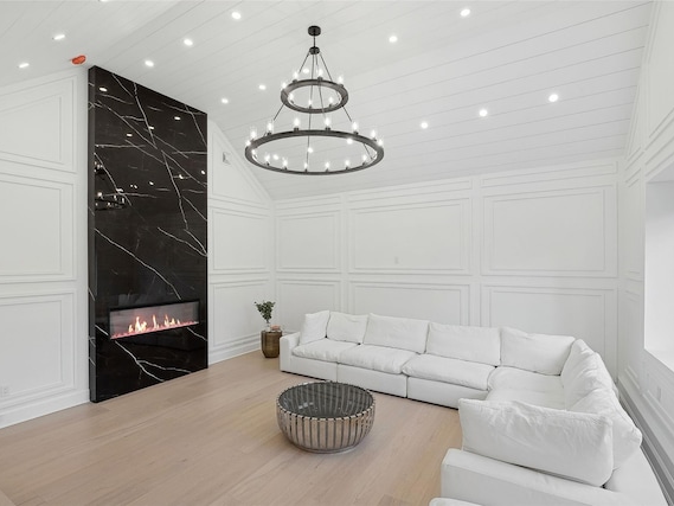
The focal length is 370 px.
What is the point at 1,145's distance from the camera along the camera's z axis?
3475 mm

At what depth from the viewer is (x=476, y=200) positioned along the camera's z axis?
516 centimetres

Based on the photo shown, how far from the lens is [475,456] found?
1.86 meters

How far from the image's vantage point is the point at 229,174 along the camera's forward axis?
19.6ft

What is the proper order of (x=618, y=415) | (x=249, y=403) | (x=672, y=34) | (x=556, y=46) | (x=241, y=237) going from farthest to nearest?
(x=241, y=237) > (x=249, y=403) > (x=556, y=46) > (x=672, y=34) > (x=618, y=415)

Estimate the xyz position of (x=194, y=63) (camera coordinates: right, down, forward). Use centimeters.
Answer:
(-163, -217, 416)

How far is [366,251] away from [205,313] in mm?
2685

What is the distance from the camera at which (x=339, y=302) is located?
634cm

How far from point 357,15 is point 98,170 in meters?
3.24

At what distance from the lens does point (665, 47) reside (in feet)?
8.91

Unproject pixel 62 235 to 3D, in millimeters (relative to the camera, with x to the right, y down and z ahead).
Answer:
(-2990, -194, 3908)

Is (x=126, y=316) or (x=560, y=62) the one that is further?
(x=126, y=316)

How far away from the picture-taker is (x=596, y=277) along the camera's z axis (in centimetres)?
446

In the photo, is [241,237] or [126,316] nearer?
[126,316]

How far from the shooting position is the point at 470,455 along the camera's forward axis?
1.87m

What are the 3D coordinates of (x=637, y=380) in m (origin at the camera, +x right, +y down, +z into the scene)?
(2.75, 1.17, 3.45)

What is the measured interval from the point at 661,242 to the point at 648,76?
1410 millimetres

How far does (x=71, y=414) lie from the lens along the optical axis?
3743 millimetres

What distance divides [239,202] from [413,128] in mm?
3103

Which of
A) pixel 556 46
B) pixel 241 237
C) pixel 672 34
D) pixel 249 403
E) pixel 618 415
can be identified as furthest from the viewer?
pixel 241 237

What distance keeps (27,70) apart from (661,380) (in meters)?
6.05

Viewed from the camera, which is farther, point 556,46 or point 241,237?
point 241,237

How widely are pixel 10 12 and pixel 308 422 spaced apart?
351 centimetres
